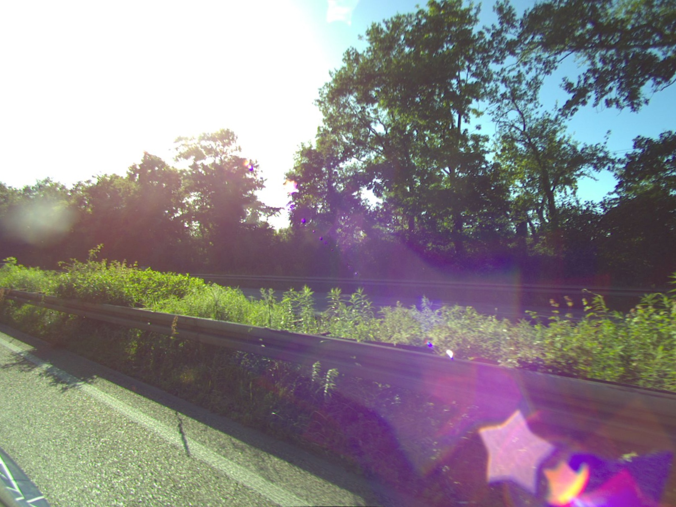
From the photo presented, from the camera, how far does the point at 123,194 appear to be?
1816 inches

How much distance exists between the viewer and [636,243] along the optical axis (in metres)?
17.6

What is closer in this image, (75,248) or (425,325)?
(425,325)

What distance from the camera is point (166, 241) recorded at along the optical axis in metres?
41.8

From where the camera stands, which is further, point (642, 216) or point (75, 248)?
point (75, 248)

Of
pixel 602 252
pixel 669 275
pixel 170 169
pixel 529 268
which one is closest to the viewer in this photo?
pixel 669 275

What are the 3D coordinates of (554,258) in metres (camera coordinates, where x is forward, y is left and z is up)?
(18.54, -9.51, -0.20)

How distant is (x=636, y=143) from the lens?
596 inches

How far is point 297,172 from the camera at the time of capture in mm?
27350

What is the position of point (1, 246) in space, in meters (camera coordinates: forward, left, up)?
(69.26, 55.60, 1.17)

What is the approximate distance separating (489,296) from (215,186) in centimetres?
2447

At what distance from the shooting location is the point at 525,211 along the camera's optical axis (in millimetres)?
21325

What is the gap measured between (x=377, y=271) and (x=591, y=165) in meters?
12.2

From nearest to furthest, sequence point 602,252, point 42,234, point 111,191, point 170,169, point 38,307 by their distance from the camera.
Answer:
point 38,307, point 602,252, point 170,169, point 111,191, point 42,234

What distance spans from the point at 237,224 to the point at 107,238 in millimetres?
19174

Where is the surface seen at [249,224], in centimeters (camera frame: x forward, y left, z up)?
(4273, 903, 290)

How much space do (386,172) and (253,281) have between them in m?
11.9

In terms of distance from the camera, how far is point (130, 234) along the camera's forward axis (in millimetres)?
40456

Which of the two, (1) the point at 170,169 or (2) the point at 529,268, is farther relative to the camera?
(1) the point at 170,169

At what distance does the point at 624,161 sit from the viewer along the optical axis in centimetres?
1520

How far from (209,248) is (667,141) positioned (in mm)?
31703

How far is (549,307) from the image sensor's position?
1494 centimetres

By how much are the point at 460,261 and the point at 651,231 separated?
8.34m
